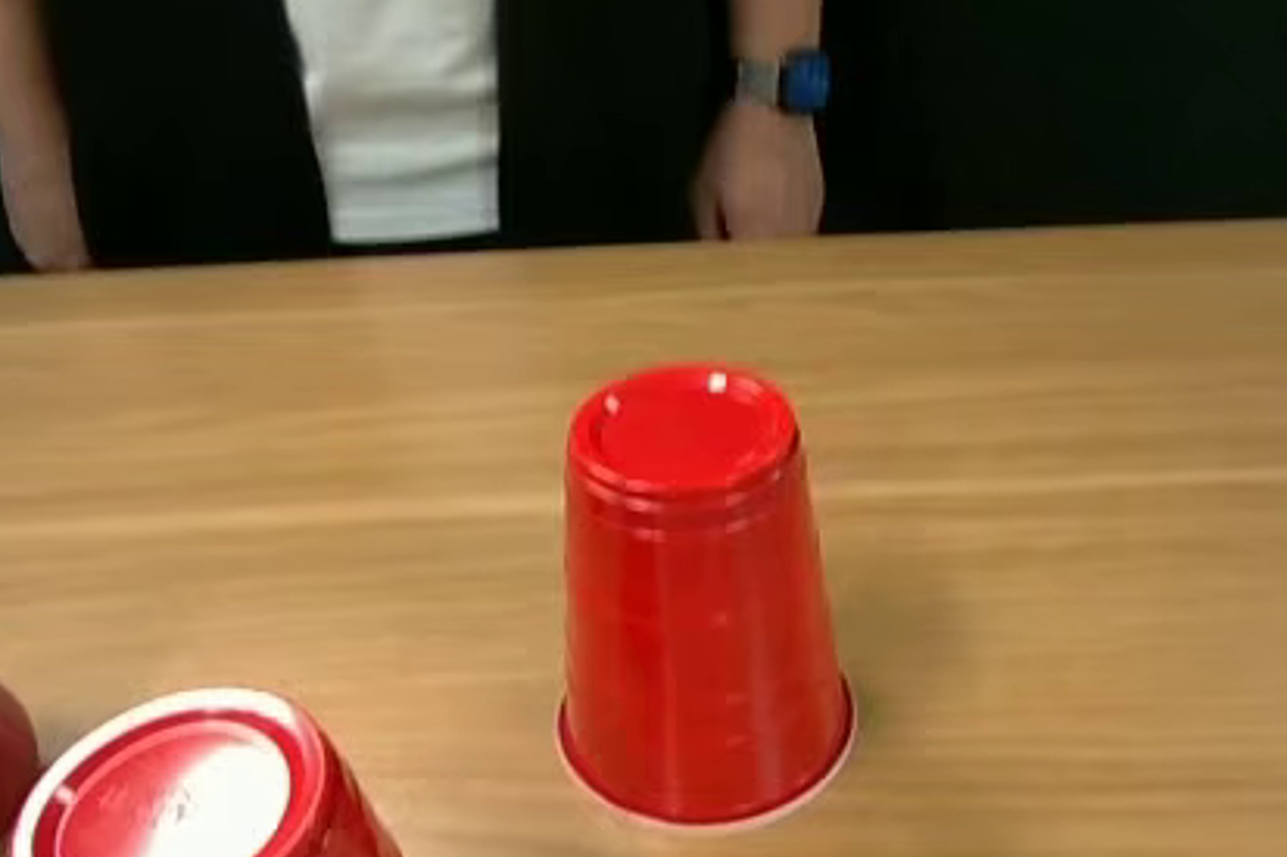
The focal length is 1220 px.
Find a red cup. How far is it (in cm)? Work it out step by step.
Pixel: (708, 699)
Edge pixels: (707, 366), (707, 824)
Span in pixels = 824 - 366 = 458 px
Actual span ≈ 13.5 cm
Distance from the camera = focal length × actual span / span in pixels = 1220 × 13.5 / 458 = 36.0 cm
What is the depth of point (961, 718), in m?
0.391
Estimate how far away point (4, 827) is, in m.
0.372
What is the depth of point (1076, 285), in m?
0.608
